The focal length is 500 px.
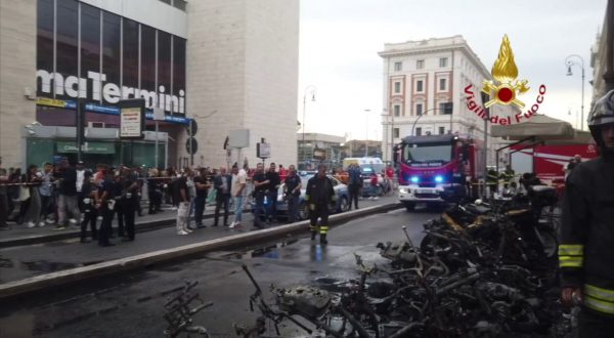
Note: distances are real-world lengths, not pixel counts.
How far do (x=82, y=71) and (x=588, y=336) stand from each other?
29.9 metres

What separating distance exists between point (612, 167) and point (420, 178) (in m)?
15.4

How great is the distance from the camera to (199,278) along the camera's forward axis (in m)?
8.12

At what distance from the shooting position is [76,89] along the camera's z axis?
27.8 m

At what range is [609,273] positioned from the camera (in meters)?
2.76

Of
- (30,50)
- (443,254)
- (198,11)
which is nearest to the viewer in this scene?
(443,254)

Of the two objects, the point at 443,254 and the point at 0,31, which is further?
the point at 0,31

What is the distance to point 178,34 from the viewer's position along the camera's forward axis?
117 ft

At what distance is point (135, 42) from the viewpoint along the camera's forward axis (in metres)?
32.0

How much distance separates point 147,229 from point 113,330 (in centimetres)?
885

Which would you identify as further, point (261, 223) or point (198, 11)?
point (198, 11)

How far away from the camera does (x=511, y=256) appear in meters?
7.89

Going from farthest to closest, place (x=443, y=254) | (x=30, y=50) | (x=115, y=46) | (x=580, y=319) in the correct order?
(x=115, y=46), (x=30, y=50), (x=443, y=254), (x=580, y=319)

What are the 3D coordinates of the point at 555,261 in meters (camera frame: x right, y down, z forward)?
(4.08, 1.52, 8.16)

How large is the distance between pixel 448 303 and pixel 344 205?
14.3 meters

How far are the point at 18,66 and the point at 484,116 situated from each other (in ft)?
64.8

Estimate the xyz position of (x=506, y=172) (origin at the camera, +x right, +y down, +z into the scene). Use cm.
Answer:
(714, 13, 1781)

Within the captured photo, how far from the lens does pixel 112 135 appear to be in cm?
2116

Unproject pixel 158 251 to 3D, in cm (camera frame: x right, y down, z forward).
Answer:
(-294, 163, 980)

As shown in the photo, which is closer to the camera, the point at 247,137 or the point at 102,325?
the point at 102,325

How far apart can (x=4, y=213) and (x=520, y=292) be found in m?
12.7

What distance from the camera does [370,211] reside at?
61.1ft

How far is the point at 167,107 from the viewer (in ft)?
113
